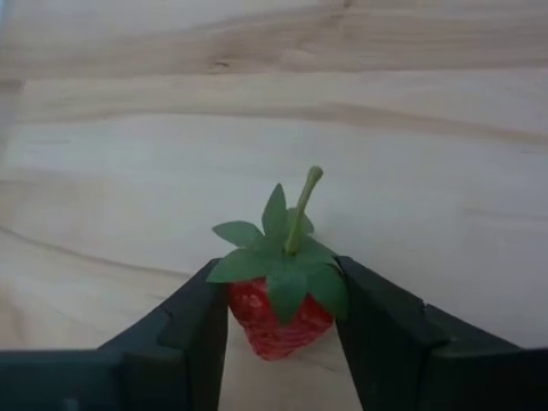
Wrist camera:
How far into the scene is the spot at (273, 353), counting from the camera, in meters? 0.107 m
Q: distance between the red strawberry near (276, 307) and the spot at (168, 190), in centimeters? 6.9 cm
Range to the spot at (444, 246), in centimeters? 11.5 cm
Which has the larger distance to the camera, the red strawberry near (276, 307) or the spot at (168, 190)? the spot at (168, 190)
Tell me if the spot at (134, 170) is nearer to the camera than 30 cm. yes
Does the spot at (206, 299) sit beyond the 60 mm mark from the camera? yes
